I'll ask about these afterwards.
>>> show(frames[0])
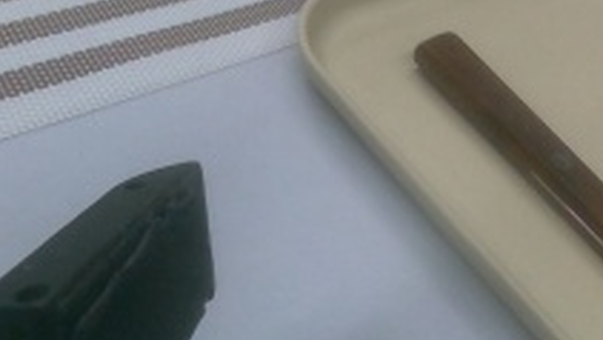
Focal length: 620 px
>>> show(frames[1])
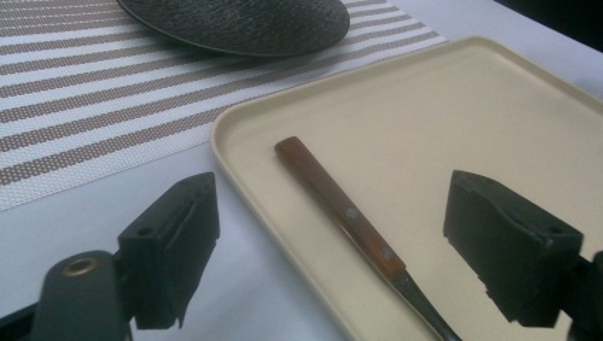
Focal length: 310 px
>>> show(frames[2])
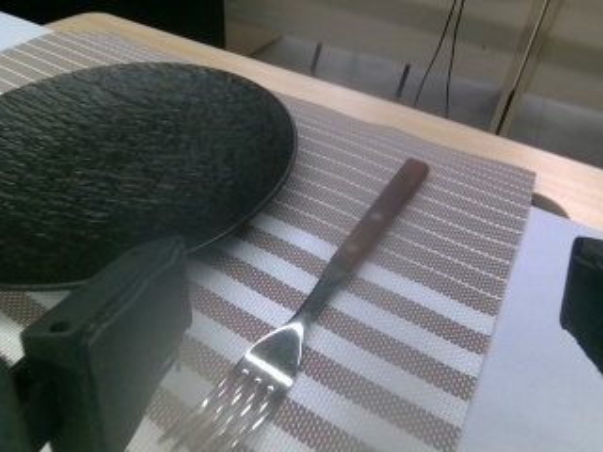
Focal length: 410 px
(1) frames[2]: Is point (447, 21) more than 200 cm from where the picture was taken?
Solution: no
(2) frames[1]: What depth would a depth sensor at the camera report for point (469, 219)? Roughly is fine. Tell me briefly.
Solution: About 8 cm.
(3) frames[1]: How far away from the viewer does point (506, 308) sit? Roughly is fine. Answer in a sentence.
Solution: It's 7 cm away.
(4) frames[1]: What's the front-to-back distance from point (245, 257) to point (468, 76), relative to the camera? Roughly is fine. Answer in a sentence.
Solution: That's about 17 cm.
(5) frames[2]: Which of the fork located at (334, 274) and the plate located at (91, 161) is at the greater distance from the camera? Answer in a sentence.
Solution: It would be the plate.
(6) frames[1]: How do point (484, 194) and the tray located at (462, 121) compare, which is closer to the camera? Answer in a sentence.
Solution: I'd say point (484, 194).
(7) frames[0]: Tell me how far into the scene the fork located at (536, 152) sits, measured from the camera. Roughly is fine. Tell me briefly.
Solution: Approximately 17 cm.
